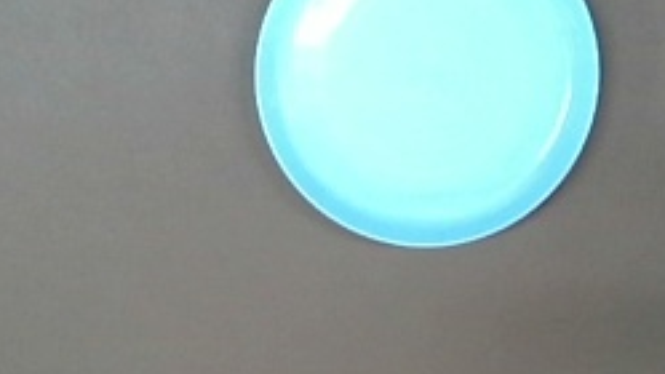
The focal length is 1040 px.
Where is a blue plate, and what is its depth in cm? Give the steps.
Position in the image: (425, 46)
Edge pixels: (257, 74), (596, 74)
Apparent size = 596 - 257 = 339 px
Real size ≈ 18.3 cm
Depth = focal length · real size / apparent size = 1040 · 18.3 / 339 = 56.1 cm
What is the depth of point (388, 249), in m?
0.592
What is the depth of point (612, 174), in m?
0.576
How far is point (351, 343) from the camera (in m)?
0.602
